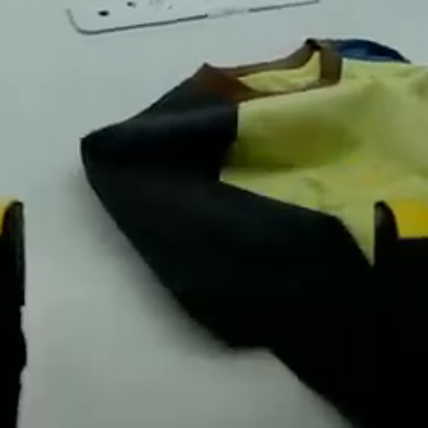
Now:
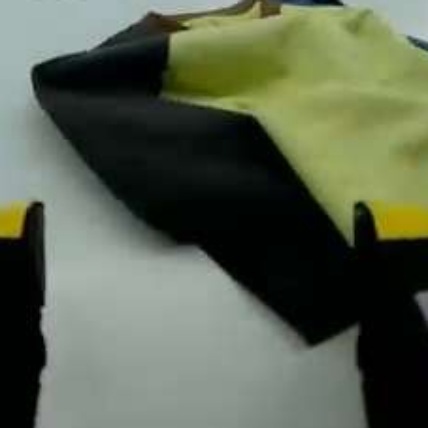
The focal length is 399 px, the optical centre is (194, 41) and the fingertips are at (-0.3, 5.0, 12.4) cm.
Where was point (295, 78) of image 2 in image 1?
[362, 151]
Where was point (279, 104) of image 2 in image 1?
[347, 183]
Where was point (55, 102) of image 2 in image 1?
[108, 184]
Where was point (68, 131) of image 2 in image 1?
[121, 218]
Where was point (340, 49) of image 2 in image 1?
[407, 116]
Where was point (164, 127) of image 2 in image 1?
[226, 216]
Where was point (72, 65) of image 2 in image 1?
[127, 140]
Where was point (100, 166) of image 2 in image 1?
[155, 260]
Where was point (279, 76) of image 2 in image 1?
[347, 149]
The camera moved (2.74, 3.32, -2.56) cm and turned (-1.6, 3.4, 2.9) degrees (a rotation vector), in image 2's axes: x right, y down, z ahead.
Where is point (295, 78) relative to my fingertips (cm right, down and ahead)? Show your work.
Match in image 1: (362, 151)
Lens distortion: too large to triangulate
Depth by eye ≈ 25.7 cm
Right of the camera = (x − centre x) × depth / focal length = (295 − 194) × 25.7 / 399 = 6.5 cm
Down from the camera = (y − centre y) × depth / focal length = (78 − 41) × 25.7 / 399 = 2.4 cm
From the fingertips = (right, down, depth) − fingertips = (6.5, 2.4, 25.7) − (-0.3, 5.0, 12.4) = (6.8, -2.6, 13.3) cm
Is that point where the fingertips would close? no
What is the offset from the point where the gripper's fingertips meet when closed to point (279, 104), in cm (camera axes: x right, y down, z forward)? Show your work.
Match in image 1: (347, 183)
Lens distortion: too large to triangulate
Depth by eye ≈ 18.6 cm
Right of the camera ≈ 4.1 cm
Down from the camera ≈ 3.0 cm
From the fingertips = (right, down, depth) − fingertips = (4.1, 3.0, 18.6) − (-0.3, 5.0, 12.4) = (4.4, -2.0, 6.2) cm
Is that point where the fingertips would close? no
